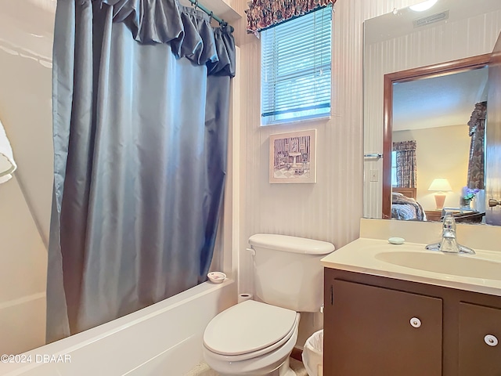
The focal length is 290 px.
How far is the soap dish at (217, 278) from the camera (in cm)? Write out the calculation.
Opposite edges: (207, 276), (226, 276)
Real size ~ 11.8 cm
Size in the image = 226 - 207 = 19 px
Depth = focal length * real size / size in the image = 290 * 11.8 / 19 = 180.1 cm
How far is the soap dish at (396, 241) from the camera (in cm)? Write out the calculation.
Opposite edges: (388, 240), (404, 240)
Real size ~ 7.7 cm
Size in the image = 404 - 388 = 16 px
Depth = focal length * real size / size in the image = 290 * 7.7 / 16 = 139.6 cm
